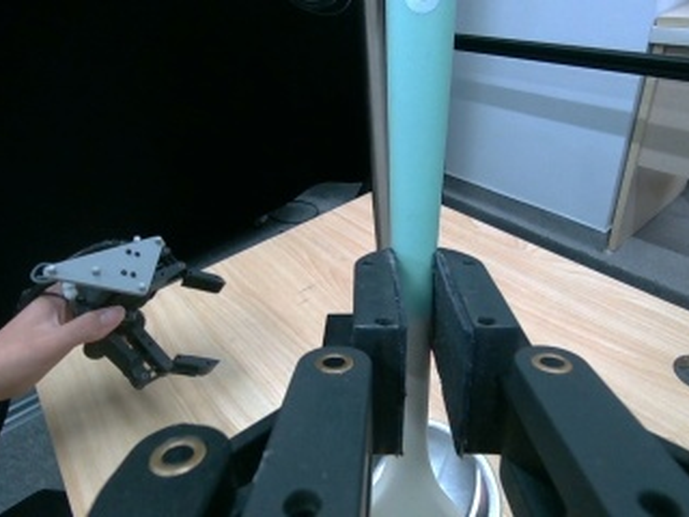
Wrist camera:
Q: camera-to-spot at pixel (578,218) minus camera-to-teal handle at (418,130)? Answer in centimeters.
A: Taking the teal handle at (418,130) as the reference, the spot at pixel (578,218) is farther away by 148.0 centimetres.
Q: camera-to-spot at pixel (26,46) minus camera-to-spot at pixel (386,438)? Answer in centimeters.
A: Taking the spot at pixel (386,438) as the reference, the spot at pixel (26,46) is farther away by 83.5 centimetres.
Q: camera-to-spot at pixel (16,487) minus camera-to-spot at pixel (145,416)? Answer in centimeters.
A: Taking the spot at pixel (145,416) as the reference, the spot at pixel (16,487) is farther away by 78.3 centimetres.
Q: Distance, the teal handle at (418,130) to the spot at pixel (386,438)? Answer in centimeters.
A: Measured in 3D, the distance from the teal handle at (418,130) to the spot at pixel (386,438) is 5.5 centimetres.
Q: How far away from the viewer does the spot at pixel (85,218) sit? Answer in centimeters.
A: The range from the camera to the spot at pixel (85,218) is 110.9 centimetres.
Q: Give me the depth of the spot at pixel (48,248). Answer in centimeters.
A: The spot at pixel (48,248) is at a depth of 108.1 centimetres.
